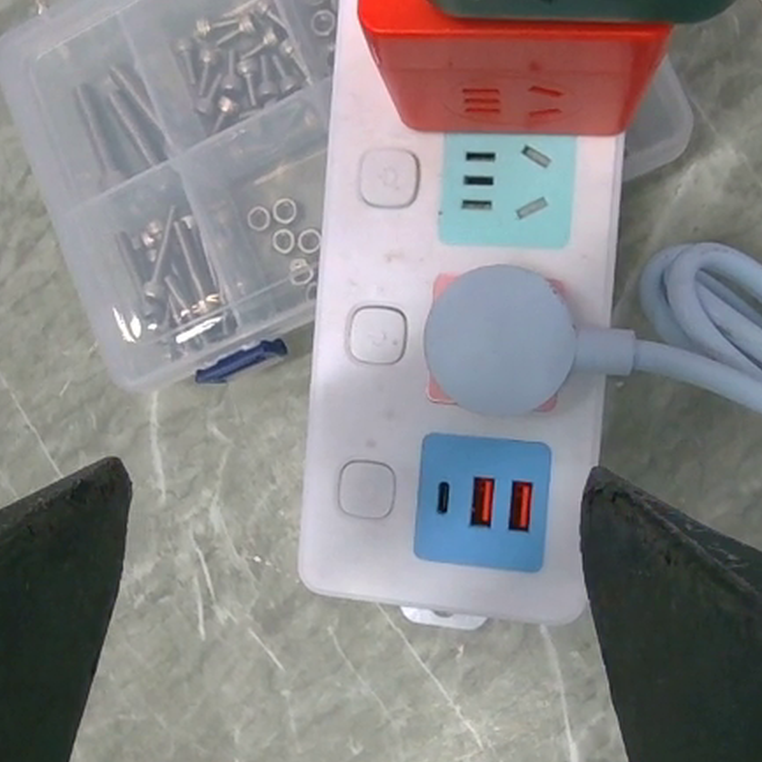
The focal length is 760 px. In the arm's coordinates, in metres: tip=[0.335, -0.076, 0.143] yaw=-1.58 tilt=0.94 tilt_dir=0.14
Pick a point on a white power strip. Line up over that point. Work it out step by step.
White power strip: at (373, 555)
Spot straight below the gripper: (403, 461)
Error right in the picture ≈ -0.009 m
Error up in the picture ≈ -0.025 m
Picture right, in the arm's axes = (cos(yaw), sin(yaw)) = (cos(-1.58), sin(-1.58)) = (-0.009, -1.000)
Picture up, in the arm's axes = (-sin(yaw), cos(yaw)) = (1.000, -0.009)
Move = error right × picture right + error up × picture up = -0.009 × (-0.009, -1.000) + (-0.025) × (1.000, -0.009) = (-0.025, 0.009) m
Target = tip + move = (0.335, -0.076) + (-0.025, 0.009) = (0.310, -0.067) m
Length of the move = √((-0.025)² + 0.009²) = 0.027 m
Lined up already (within 0.02 m)? 0.027 ≥ 0.02, so no
